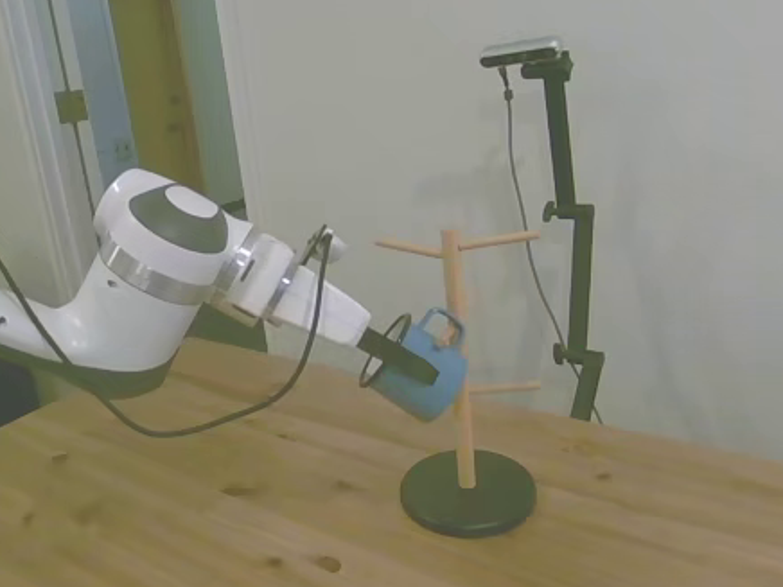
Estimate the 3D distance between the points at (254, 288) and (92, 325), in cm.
13.3
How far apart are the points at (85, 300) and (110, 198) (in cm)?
10.4
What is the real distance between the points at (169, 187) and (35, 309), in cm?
14.4
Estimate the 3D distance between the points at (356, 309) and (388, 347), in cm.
10.3
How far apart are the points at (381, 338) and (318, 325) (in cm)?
10.8
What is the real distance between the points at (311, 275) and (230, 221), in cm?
11.1
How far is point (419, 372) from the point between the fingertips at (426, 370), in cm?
1.3
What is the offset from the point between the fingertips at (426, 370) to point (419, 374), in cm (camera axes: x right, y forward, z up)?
-0.9, -0.9, -0.2
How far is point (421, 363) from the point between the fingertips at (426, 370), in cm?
1.4
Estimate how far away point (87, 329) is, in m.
0.56
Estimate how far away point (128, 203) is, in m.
0.56
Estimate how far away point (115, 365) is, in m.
0.56
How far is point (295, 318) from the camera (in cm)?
58.5
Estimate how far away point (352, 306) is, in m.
0.58
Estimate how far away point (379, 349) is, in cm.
66.8
